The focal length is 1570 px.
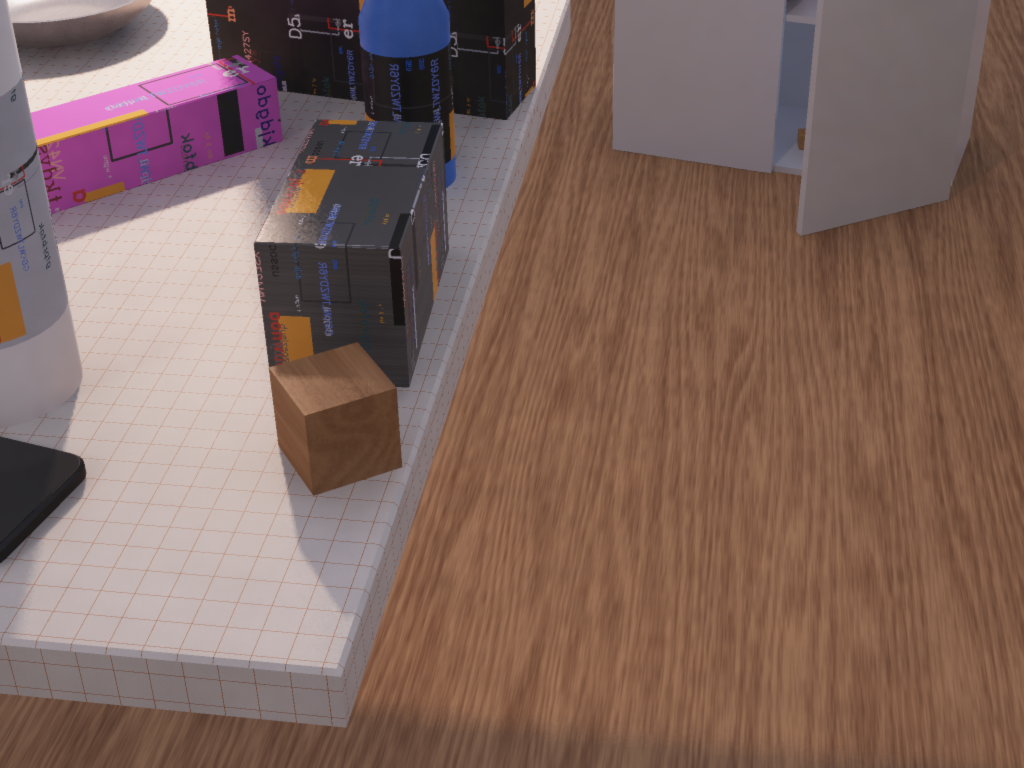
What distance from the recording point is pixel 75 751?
1.548 meters

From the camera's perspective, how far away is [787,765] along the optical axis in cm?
151.5

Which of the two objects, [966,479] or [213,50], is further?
[966,479]

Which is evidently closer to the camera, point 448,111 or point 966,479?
point 448,111

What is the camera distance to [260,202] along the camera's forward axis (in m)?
0.885

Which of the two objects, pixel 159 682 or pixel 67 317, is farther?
pixel 67 317

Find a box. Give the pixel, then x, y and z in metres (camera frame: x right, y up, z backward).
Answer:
(356, 244), at (-0.068, 0.061, -0.687)

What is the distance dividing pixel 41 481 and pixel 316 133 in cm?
23.1

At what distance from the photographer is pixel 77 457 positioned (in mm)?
671

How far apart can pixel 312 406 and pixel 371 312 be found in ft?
0.253

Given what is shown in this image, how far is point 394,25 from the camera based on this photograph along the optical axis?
83.4 centimetres

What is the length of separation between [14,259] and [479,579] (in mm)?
1128

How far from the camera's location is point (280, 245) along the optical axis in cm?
69.0

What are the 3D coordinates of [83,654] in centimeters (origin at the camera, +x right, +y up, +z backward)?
(-16.0, -10.1, -58.6)

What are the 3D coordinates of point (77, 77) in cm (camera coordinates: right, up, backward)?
(-28.8, 20.3, -104.2)

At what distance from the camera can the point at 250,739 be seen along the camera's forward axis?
5.107 feet

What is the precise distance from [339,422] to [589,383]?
1.439m

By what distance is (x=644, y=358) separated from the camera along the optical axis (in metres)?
2.122
